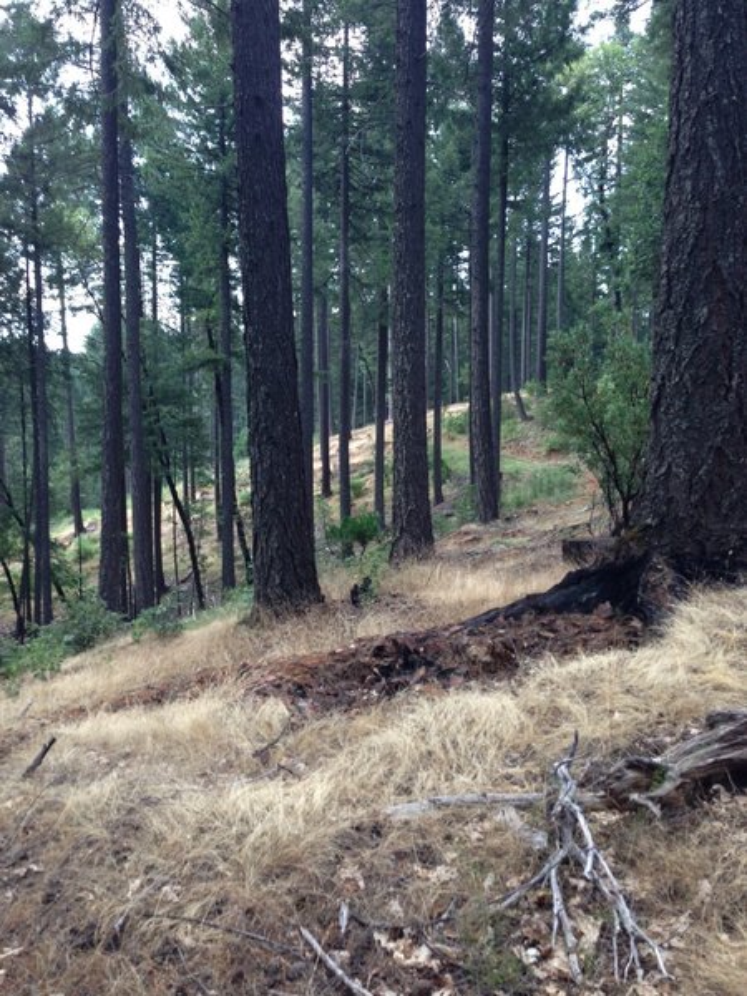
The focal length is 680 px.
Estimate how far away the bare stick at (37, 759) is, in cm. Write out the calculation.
Opposite edges: (55, 736), (24, 778)
Actual size ≈ 29.1 cm
Size in pixels = √((55 - 24)² + (778 - 736)²) = 52 px
Depth = focal length × actual size / size in pixels = 680 × 29.1 / 52 = 380.5 cm
